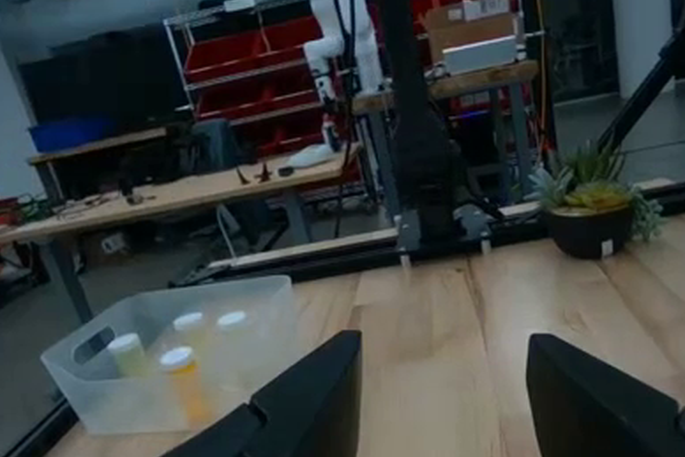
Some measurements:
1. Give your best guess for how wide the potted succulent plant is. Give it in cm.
In reality, the potted succulent plant is 9.8 cm wide.
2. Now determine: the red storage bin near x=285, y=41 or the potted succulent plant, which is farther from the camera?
Of the red storage bin near x=285, y=41 and the potted succulent plant, the camera is farther from the red storage bin.
